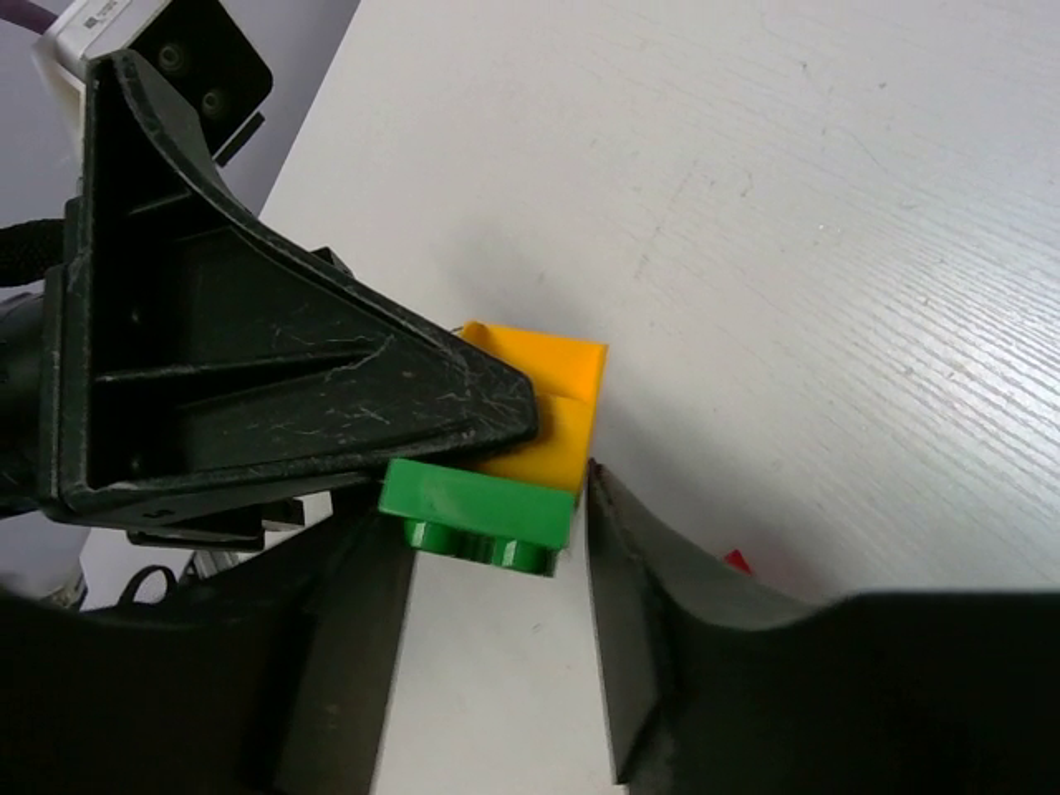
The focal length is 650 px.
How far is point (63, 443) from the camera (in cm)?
11.2
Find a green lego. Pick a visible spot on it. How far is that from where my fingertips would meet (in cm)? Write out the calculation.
Where the fingertips would meet: pixel (503, 479), depth ≈ 14.9 cm
Green lego: pixel (505, 522), depth ≈ 10.9 cm
Forward = object depth - fingertip depth = 10.9 - 14.9 = -4.0 cm
Right of the fingertips ≈ 0.2 cm
Down from the fingertips ≈ 0.3 cm
Total distance = √(forward² + right² + down²) = √((-4.0)² + 0.2² + 0.3²) = 4.0 cm
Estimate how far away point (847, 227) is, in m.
0.270
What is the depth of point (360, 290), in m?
0.128
